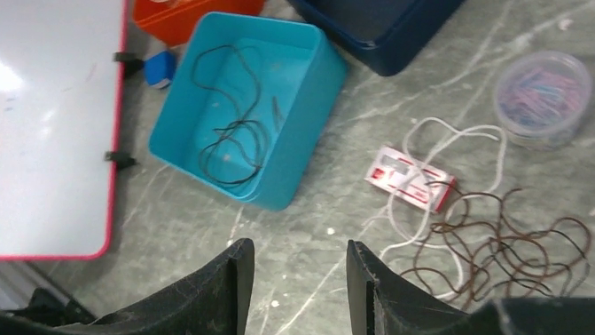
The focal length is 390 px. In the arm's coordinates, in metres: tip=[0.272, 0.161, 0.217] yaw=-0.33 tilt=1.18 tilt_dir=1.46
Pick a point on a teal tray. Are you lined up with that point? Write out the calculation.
Teal tray: pixel (309, 79)
Spot straight below the gripper: (424, 277)
Offset right in the picture ≈ -0.082 m
Offset up in the picture ≈ 0.182 m
Picture right, in the arm's axes = (cos(yaw), sin(yaw)) = (cos(-0.33), sin(-0.33)) = (0.946, -0.324)
Picture up, in the arm's axes = (-sin(yaw), cos(yaw)) = (0.324, 0.946)
Move = offset right * picture right + offset up * picture up = -0.082 * (0.946, -0.324) + 0.182 * (0.324, 0.946) = (-0.019, 0.199) m
New position = tip + move = (0.272, 0.161) + (-0.019, 0.199) = (0.253, 0.360) m
Distance to move = sqrt((-0.019)^2 + 0.199^2) = 0.200 m
Lined up (within 0.02 m)? 0.200 >= 0.02, so no
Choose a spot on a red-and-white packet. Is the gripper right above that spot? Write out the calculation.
Red-and-white packet: pixel (406, 178)
Spot straight below the gripper: (424, 277)
Offset right in the picture ≈ -0.006 m
Offset up in the picture ≈ 0.085 m
Picture right, in the arm's axes = (cos(yaw), sin(yaw)) = (cos(-0.33), sin(-0.33)) = (0.946, -0.324)
Picture up, in the arm's axes = (-sin(yaw), cos(yaw)) = (0.324, 0.946)
Move = offset right * picture right + offset up * picture up = -0.006 * (0.946, -0.324) + 0.085 * (0.324, 0.946) = (0.022, 0.082) m
New position = tip + move = (0.272, 0.161) + (0.022, 0.082) = (0.294, 0.243) m
Distance to move = sqrt(0.022^2 + 0.082^2) = 0.085 m
Lined up (within 0.02 m)? 0.085 >= 0.02, so no
